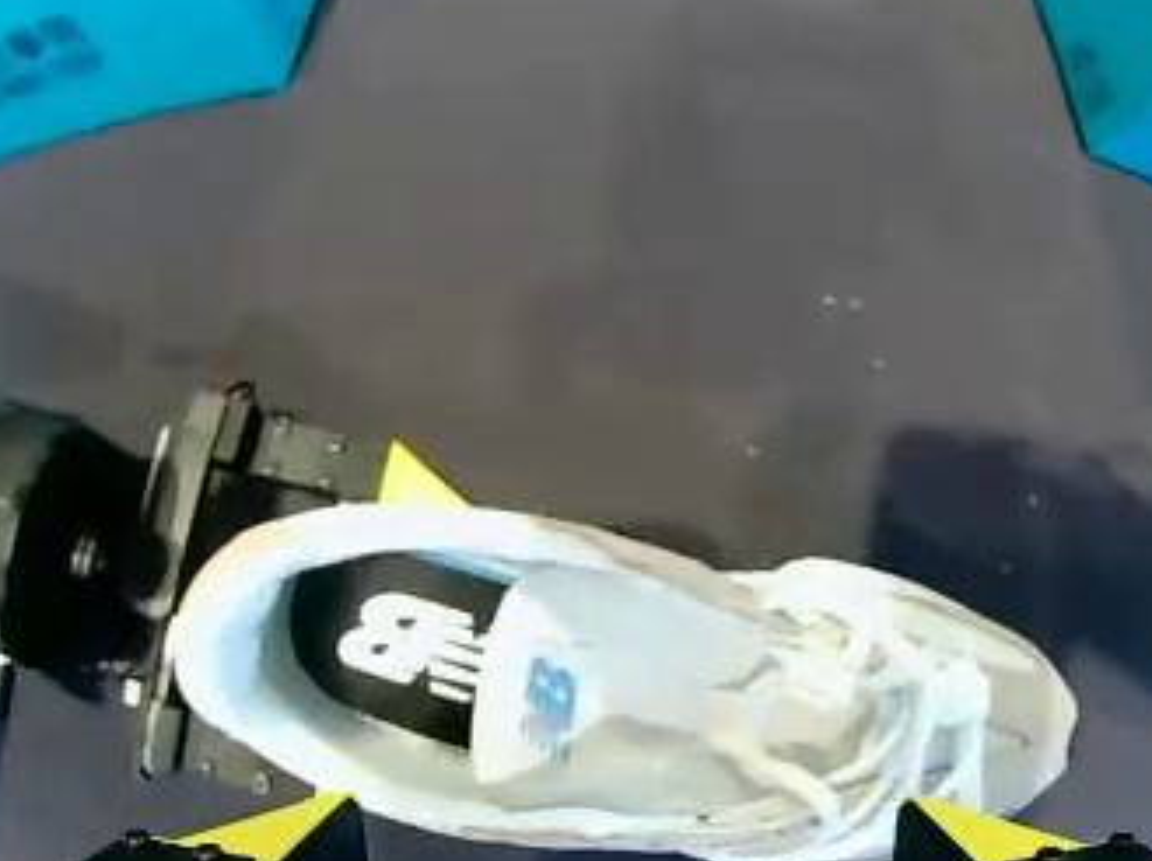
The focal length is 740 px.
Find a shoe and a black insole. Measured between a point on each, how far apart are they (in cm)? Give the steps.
Shoe: pixel (509, 677), depth ≈ 17.8 cm
Black insole: pixel (386, 631), depth ≈ 22.0 cm
Offset in the image plane ≈ 4.6 cm
Depth offset = 22.0 - 17.8 = 4.2 cm
Total distance = sqrt(offset in the image plane^2 + depth offset^2) = sqrt(4.6^2 + 4.2^2) = 6.2 cm
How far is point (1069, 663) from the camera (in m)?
0.281
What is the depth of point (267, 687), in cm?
17.9
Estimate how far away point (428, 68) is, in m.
0.281
